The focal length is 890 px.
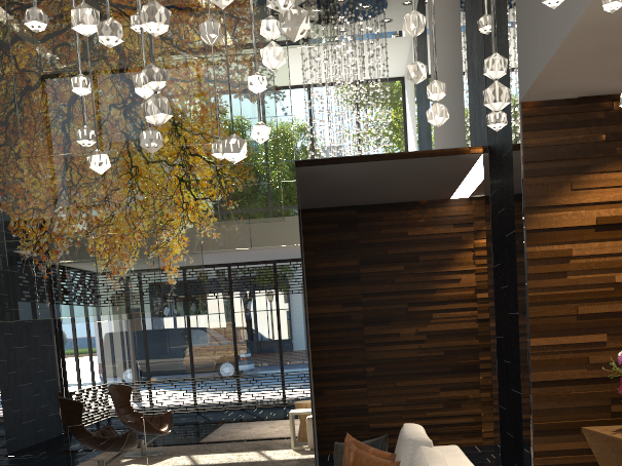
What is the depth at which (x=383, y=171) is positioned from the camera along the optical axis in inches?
323

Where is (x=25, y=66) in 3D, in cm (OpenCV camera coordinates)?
(-198, -111, 662)

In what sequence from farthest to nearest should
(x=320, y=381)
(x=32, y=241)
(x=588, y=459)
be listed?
(x=320, y=381)
(x=32, y=241)
(x=588, y=459)

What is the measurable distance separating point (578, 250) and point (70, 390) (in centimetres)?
417

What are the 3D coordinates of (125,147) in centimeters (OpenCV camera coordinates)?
(-129, -57, 652)

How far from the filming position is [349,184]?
8748mm

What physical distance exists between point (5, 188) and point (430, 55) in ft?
11.1

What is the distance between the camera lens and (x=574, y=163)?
5892 mm

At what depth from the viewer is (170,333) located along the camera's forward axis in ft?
24.0

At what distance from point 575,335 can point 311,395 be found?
2.34m

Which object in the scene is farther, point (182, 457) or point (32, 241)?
point (182, 457)

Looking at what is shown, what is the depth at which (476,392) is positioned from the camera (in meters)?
9.99

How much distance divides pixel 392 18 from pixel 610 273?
281 cm

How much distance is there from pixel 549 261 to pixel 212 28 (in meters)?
4.40

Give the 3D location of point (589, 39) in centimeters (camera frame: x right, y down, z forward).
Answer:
(139, -93, 474)

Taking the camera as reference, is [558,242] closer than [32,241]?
Yes

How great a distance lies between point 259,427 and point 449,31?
3.45m

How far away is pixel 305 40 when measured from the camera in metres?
7.47

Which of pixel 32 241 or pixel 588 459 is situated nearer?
pixel 588 459

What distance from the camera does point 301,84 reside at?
744cm

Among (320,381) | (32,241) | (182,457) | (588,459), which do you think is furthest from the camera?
(320,381)

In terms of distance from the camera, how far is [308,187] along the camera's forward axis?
8771mm

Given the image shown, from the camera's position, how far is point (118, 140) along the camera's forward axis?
21.4 feet
